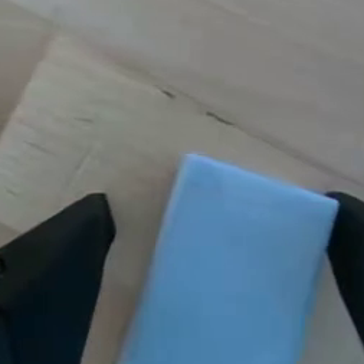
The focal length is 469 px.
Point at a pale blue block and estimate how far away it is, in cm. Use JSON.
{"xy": [220, 288], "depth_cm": 9.4}
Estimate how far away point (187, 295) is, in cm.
9.4
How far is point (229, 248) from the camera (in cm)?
9.5
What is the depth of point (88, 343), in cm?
10.4
